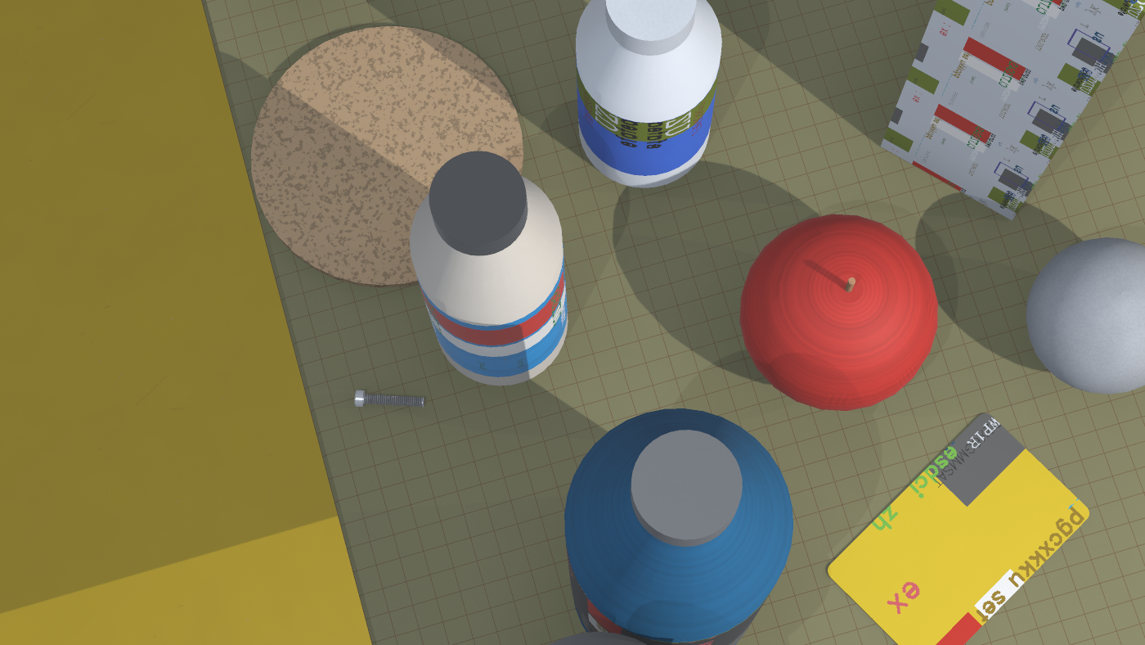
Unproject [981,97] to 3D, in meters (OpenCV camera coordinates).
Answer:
(0.140, -0.077, 0.708)

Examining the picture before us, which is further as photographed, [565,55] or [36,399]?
[36,399]

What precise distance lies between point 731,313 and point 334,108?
17.2 cm

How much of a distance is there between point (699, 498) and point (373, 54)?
1.025 ft

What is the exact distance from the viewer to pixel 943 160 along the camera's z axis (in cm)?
77.6

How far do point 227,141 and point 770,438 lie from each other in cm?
82.2

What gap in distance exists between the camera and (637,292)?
0.786 metres

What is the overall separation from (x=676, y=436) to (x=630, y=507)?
3.2 cm

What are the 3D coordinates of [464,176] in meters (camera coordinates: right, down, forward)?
(-0.033, -0.045, 0.638)

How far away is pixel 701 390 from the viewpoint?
0.776 meters

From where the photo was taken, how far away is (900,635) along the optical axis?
752 mm

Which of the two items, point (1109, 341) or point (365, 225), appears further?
point (365, 225)

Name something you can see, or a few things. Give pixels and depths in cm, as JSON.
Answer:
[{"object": "bottle", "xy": [676, 529], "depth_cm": 55.6}]

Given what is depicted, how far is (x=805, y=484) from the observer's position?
76.7 centimetres

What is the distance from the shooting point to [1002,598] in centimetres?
75.5

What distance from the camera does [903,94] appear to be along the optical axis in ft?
2.436

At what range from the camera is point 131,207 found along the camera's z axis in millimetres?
1496

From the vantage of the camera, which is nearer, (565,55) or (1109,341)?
(1109,341)
